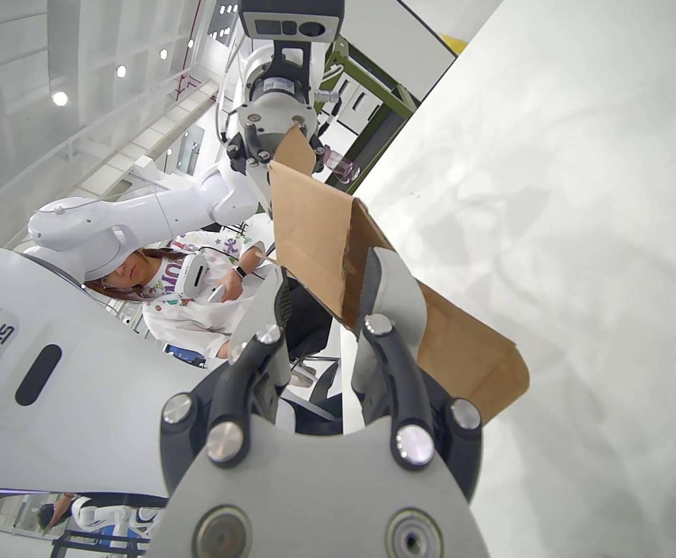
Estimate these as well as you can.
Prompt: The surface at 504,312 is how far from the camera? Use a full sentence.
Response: Along the camera's viewing axis, the surface at 504,312 is 24.3 centimeters out.

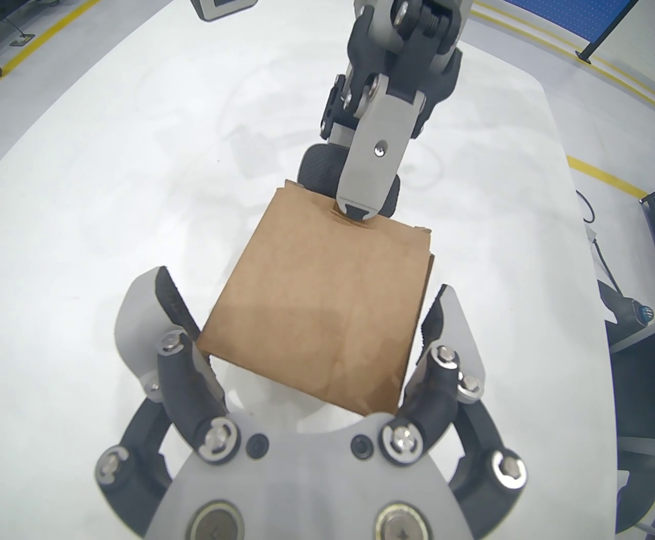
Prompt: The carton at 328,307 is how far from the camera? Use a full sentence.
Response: Along the camera's viewing axis, the carton at 328,307 is 9.9 centimeters out.

